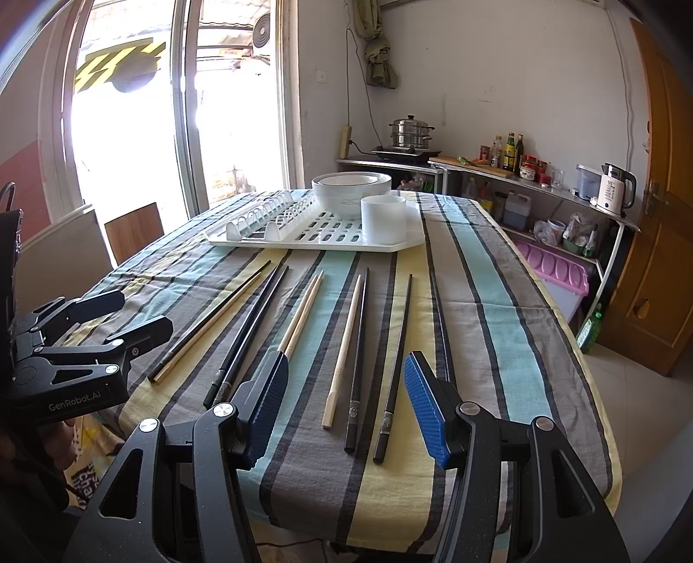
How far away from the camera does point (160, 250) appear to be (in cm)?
44.8

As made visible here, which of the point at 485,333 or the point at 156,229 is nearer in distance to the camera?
the point at 485,333

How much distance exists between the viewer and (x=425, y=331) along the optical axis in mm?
246

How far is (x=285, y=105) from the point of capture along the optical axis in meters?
1.29

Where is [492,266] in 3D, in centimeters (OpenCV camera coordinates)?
(21.7, -3.5, 34.8)

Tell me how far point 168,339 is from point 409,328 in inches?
8.21

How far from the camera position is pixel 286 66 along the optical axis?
1.15 meters

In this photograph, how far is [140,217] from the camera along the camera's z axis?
94.0 centimetres

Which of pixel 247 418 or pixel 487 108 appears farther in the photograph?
pixel 487 108

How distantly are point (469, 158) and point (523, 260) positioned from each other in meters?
1.49

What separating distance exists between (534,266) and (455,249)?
1.06 metres

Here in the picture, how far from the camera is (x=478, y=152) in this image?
1.42 metres

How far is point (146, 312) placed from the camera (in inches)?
10.82

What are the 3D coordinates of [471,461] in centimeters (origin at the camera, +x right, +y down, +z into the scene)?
(3.3, 4.5, 5.3)

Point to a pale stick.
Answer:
(344, 347)

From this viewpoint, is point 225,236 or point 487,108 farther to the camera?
point 487,108

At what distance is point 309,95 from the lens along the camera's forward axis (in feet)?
4.21

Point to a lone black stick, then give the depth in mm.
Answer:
(396, 364), 214 mm

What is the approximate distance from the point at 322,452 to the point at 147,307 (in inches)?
11.59
